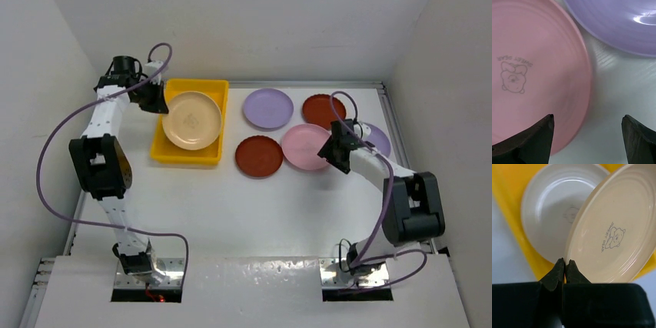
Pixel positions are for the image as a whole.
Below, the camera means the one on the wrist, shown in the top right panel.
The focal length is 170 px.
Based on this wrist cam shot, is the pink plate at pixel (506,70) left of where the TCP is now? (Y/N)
Y
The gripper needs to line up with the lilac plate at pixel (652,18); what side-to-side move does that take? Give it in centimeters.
6.4 to the right
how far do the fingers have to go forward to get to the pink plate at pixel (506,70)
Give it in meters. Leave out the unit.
0.073
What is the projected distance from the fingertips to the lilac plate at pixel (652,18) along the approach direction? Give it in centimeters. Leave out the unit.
8.2
